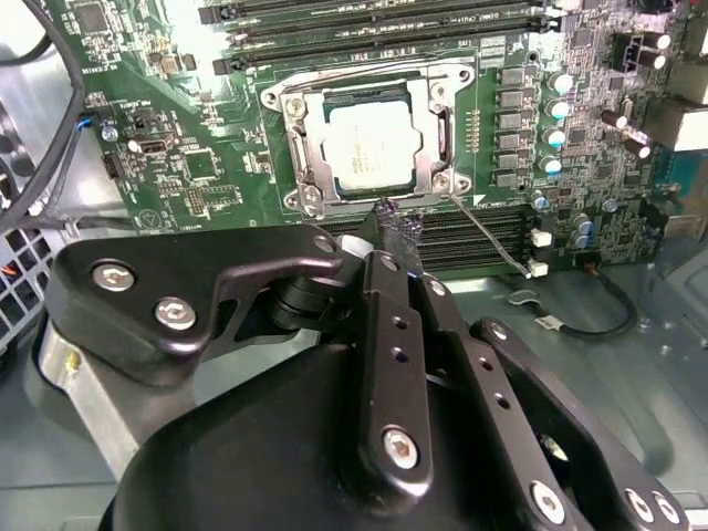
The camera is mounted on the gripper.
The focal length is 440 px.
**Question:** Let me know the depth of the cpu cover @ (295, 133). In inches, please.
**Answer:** 8.6 inches

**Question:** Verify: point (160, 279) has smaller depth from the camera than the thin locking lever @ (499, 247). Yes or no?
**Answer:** yes

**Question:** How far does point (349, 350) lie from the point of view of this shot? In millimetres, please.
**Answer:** 88 millimetres

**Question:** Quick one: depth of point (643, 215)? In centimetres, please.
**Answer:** 24.1 centimetres

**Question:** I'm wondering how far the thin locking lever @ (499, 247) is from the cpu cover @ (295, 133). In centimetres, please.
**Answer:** 12.9 centimetres

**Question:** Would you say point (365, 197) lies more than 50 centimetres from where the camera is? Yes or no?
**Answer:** no

